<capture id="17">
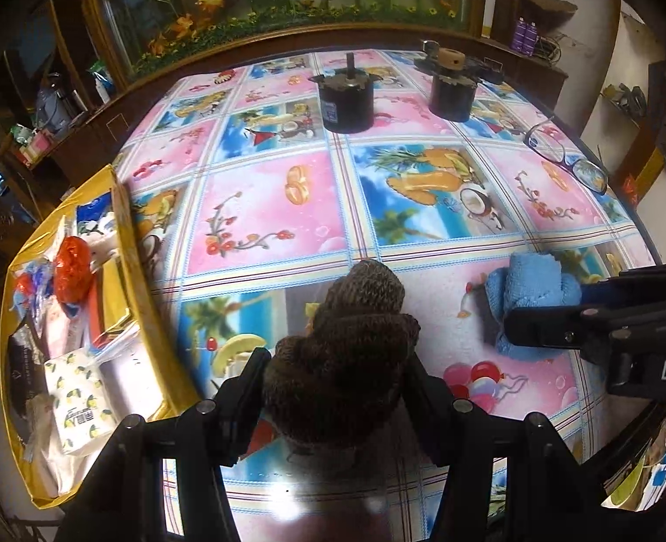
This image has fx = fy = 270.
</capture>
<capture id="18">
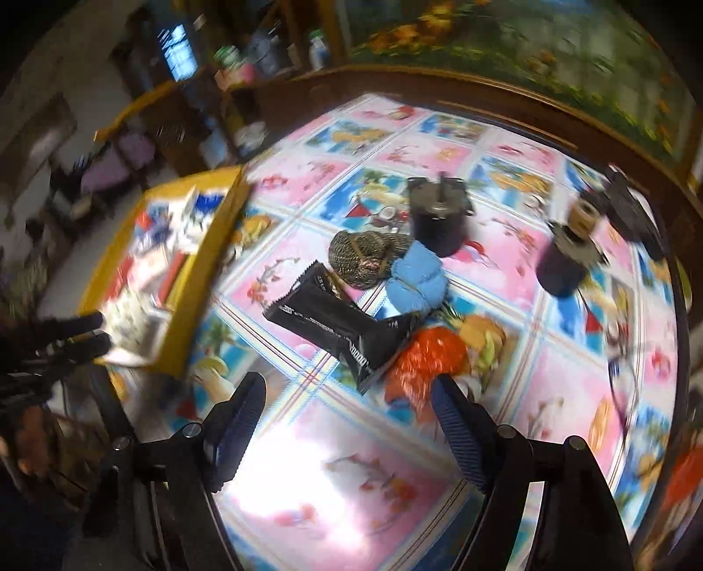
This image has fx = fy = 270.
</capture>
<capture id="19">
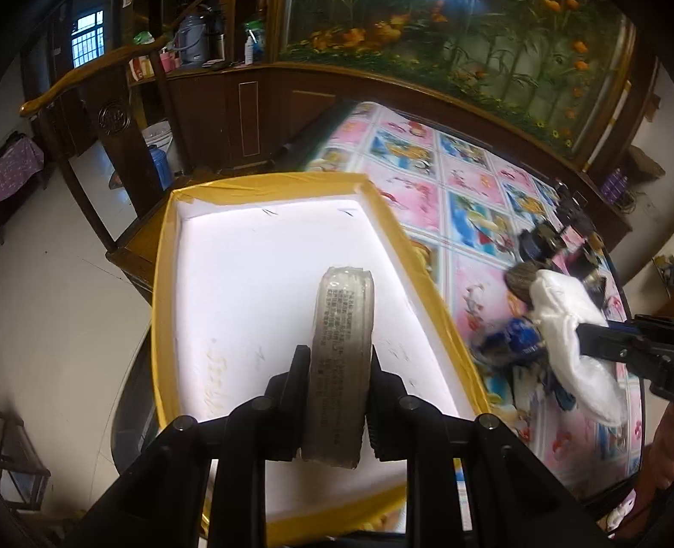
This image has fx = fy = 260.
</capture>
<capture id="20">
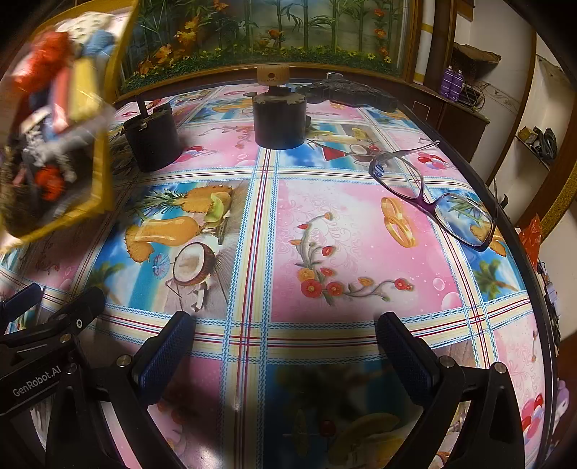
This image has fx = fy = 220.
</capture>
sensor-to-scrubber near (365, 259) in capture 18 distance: 0.236 meters
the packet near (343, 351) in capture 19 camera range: 0.091 meters
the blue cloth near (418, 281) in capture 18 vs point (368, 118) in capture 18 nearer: The blue cloth near (418, 281) in capture 18
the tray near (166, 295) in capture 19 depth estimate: 0.190 meters
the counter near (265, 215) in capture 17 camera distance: 0.215 meters
